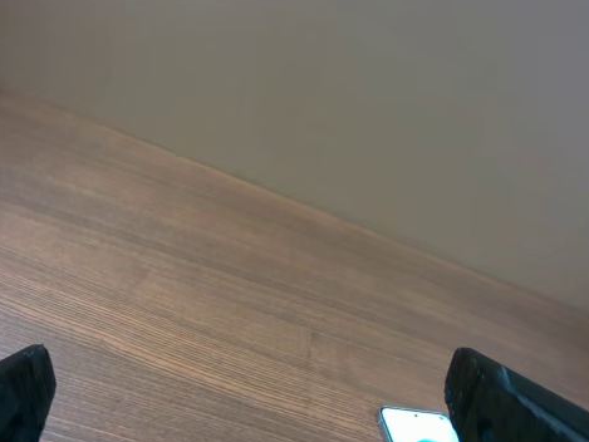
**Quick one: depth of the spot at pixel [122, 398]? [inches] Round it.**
10 inches.

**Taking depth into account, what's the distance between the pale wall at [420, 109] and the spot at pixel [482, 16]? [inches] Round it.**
5 inches.

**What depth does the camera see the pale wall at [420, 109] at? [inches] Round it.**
23 inches.

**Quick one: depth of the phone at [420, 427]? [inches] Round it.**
13 inches.

